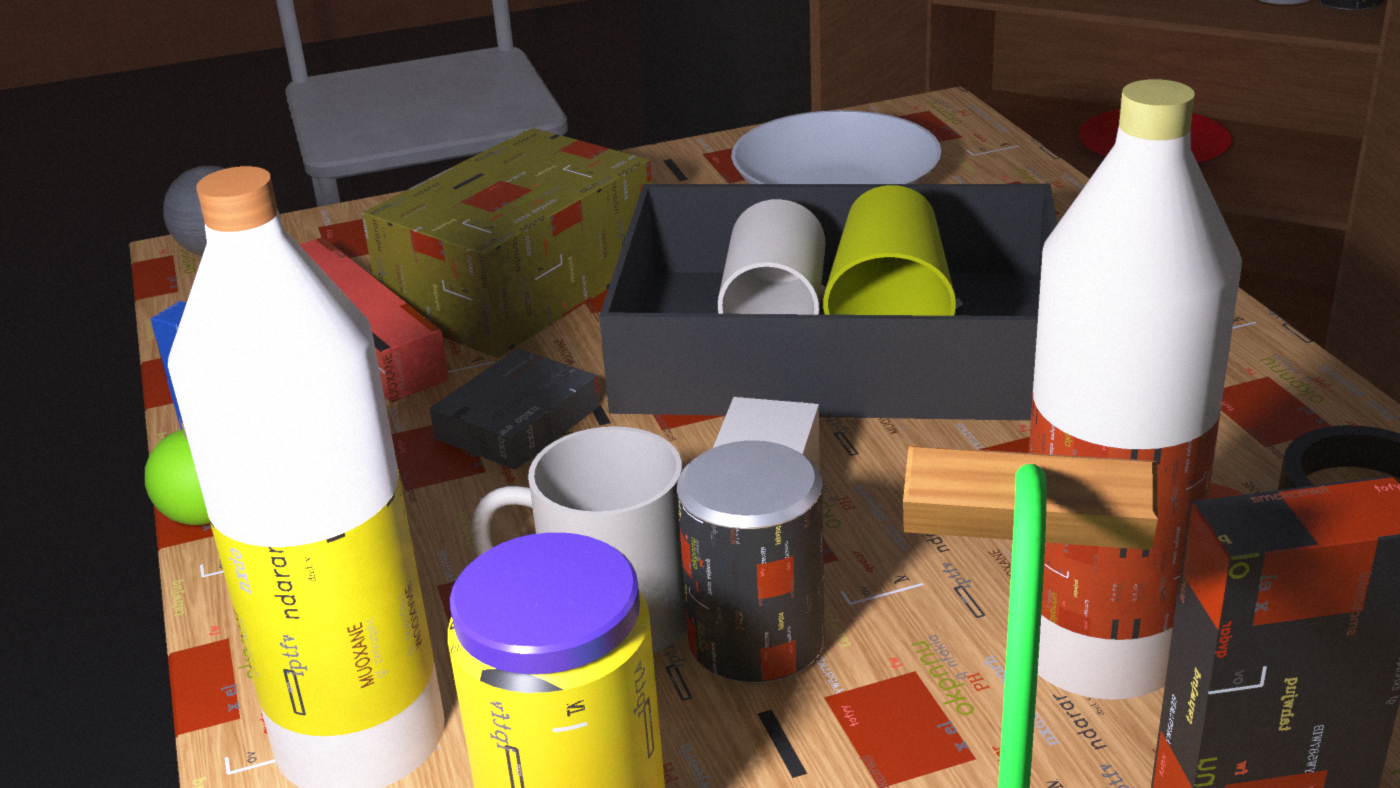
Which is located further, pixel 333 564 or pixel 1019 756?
pixel 333 564

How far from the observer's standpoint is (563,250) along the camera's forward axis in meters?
1.160

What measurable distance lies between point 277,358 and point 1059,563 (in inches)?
15.22

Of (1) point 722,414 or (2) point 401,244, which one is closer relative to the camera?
(1) point 722,414

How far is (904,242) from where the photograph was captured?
1014 millimetres

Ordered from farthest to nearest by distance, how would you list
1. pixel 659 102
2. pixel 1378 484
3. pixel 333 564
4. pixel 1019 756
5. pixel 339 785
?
pixel 659 102, pixel 339 785, pixel 333 564, pixel 1378 484, pixel 1019 756

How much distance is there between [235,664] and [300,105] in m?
2.070

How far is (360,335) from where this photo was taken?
694 millimetres

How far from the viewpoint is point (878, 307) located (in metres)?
1.081

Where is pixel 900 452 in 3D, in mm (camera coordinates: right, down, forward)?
(127, 37, 1012)

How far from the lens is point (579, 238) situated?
3.842ft

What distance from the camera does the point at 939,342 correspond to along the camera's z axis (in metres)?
1.011

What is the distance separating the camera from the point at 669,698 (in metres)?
0.834

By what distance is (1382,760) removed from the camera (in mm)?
697

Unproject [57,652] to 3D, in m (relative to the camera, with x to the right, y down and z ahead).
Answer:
(-0.922, 0.371, 2.289)

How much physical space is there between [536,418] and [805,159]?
0.465m

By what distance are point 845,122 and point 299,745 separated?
0.809 meters

